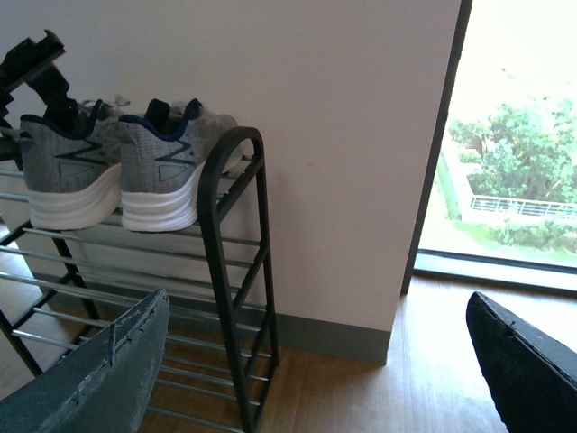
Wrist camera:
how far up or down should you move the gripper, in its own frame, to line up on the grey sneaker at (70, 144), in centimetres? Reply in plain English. The TCP, moving up or down in gripper coordinates to center on the grey sneaker at (70, 144), needs to go 4.4 cm down.
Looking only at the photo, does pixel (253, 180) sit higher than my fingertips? Yes.
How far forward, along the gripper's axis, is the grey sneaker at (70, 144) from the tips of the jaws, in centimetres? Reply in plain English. Only counting the approach direction, the grey sneaker at (70, 144) is forward of the fingertip plane by 27.2 cm.
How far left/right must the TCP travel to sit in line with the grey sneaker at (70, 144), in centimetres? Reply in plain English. Taken left-right from the claw, the grey sneaker at (70, 144) is located 22.8 cm to the left.
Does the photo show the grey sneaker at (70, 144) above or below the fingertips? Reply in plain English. The grey sneaker at (70, 144) appears above the fingertips in the photo.
